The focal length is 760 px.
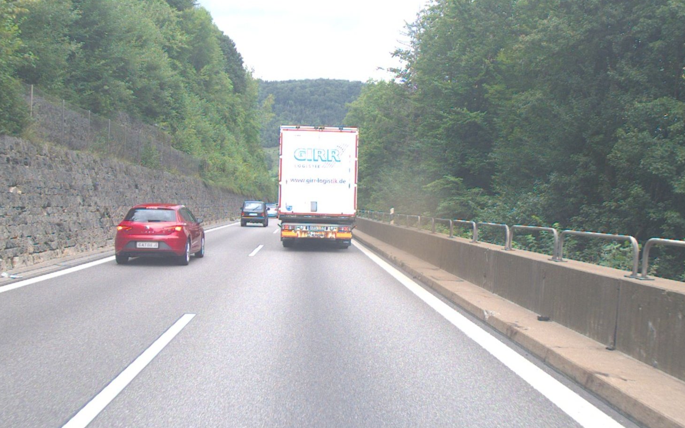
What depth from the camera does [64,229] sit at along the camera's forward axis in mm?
19542

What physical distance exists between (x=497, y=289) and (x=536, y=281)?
2.09m

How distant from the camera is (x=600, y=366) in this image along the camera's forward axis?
22.2ft

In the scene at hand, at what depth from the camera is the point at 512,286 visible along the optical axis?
1186 centimetres

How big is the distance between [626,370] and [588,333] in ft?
6.67

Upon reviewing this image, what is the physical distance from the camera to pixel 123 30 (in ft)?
98.1

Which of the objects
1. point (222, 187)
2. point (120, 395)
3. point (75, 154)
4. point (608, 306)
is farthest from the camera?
point (222, 187)

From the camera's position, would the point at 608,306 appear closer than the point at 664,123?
Yes

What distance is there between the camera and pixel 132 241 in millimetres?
16757

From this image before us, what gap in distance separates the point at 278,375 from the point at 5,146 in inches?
489

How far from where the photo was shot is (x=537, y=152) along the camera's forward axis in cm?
3028

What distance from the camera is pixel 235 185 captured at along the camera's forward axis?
239 ft

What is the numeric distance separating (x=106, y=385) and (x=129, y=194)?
2244 centimetres

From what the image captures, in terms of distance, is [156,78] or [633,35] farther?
[156,78]

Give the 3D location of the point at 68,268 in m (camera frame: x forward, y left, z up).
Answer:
(17.13, 6.23, -1.17)

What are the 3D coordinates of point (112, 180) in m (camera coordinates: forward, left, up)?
(25.88, 7.91, 1.09)

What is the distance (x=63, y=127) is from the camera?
82.4 ft

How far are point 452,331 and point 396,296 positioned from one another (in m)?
3.60

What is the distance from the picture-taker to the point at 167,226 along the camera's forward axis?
16972 millimetres

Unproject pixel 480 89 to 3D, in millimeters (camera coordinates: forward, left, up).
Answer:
(46668, -8446, 7307)

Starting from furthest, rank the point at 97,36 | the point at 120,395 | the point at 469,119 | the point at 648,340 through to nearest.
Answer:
the point at 469,119 > the point at 97,36 > the point at 648,340 > the point at 120,395

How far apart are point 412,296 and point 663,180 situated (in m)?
9.76
